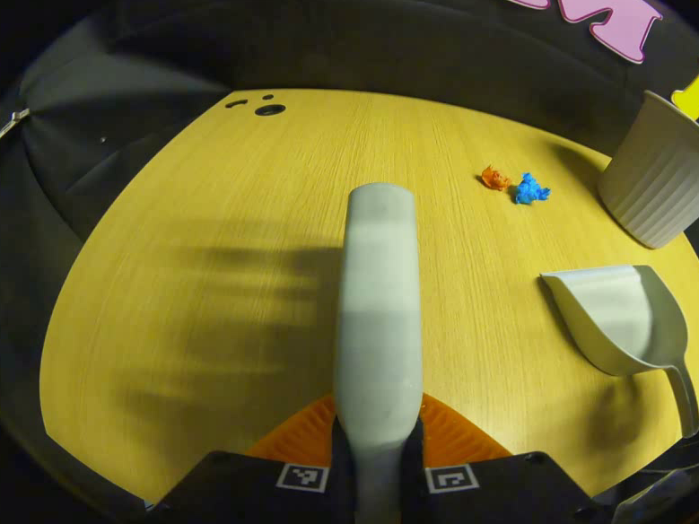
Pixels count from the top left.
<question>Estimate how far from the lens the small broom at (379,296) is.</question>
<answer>0.120 metres</answer>
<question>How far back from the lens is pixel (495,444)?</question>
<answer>0.078 metres</answer>
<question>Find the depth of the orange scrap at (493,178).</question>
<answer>0.320 metres</answer>
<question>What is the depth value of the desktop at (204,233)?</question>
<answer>0.259 metres</answer>
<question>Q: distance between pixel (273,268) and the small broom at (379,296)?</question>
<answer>0.143 metres</answer>
